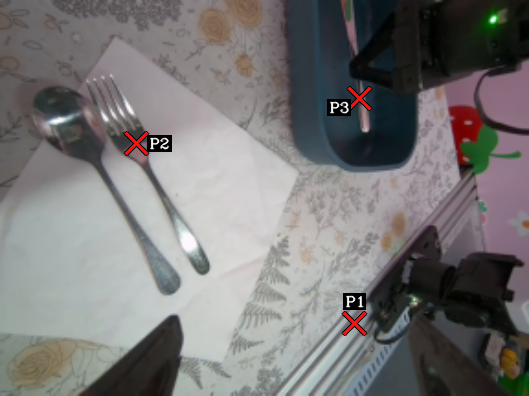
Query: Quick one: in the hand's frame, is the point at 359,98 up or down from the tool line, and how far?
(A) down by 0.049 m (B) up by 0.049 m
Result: (B) up by 0.049 m
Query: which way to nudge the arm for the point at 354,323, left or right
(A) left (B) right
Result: (B) right
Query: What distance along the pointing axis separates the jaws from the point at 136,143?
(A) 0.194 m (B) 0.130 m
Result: (B) 0.130 m
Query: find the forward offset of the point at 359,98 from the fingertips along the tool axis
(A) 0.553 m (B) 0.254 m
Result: (B) 0.254 m
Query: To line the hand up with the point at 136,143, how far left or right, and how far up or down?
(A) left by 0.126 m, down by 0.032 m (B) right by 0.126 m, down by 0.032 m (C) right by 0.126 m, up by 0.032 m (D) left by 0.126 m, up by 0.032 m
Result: (D) left by 0.126 m, up by 0.032 m
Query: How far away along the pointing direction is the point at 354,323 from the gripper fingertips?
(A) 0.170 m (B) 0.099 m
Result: (A) 0.170 m
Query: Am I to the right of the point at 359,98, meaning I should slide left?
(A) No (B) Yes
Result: (A) No
